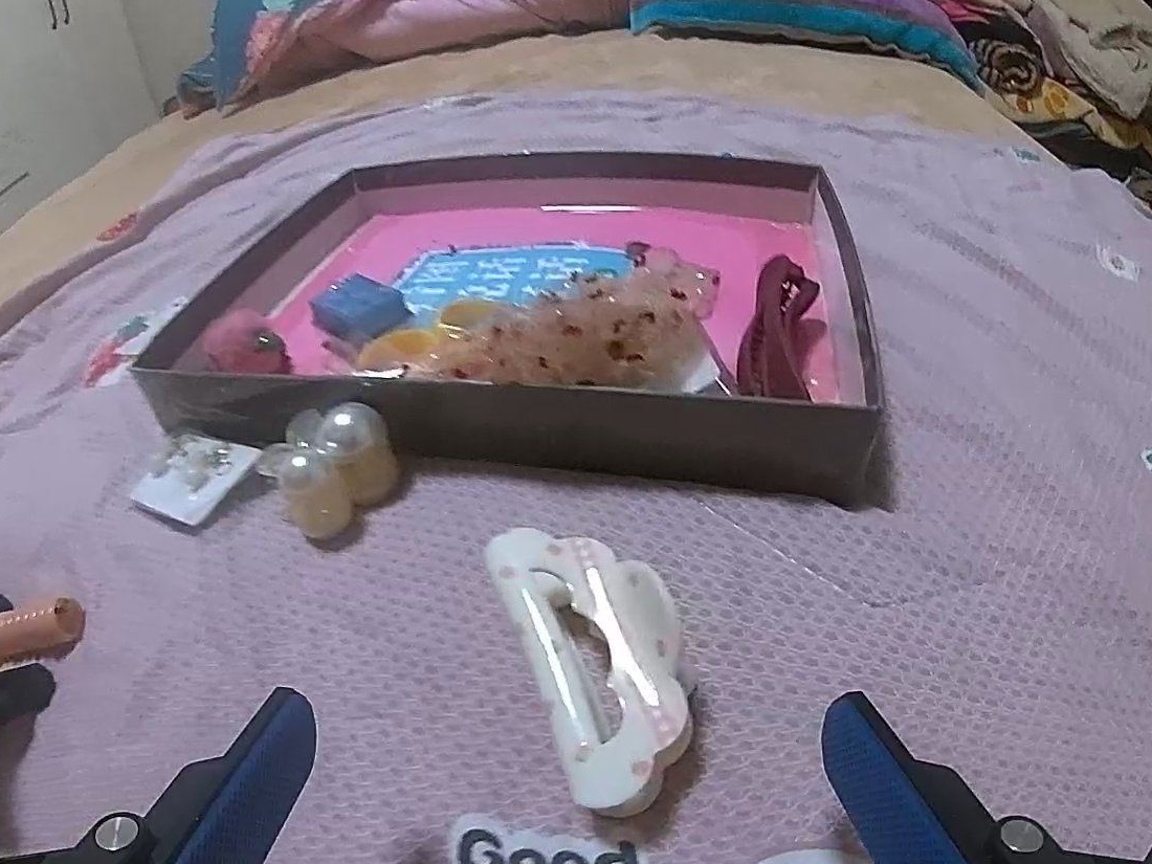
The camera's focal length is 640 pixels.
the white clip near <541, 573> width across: 3.5 centimetres
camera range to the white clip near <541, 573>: 16.3 centimetres
